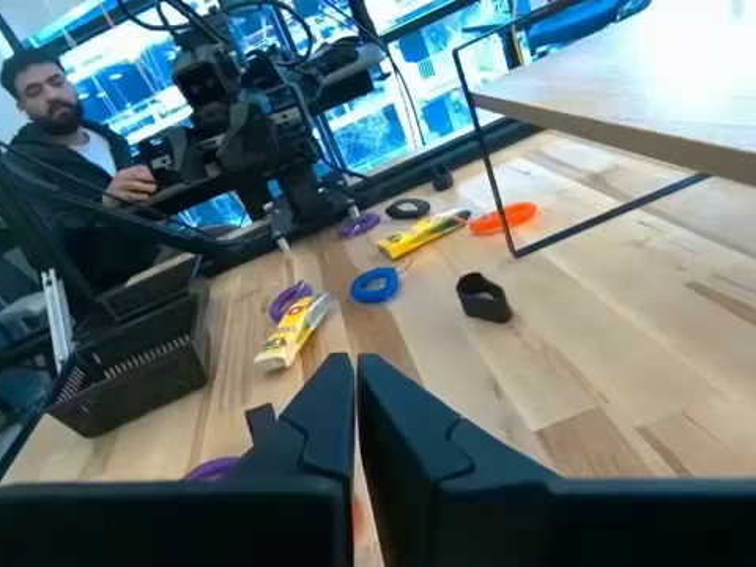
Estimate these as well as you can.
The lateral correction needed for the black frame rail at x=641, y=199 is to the right.
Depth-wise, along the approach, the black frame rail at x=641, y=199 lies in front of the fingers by 34 cm.
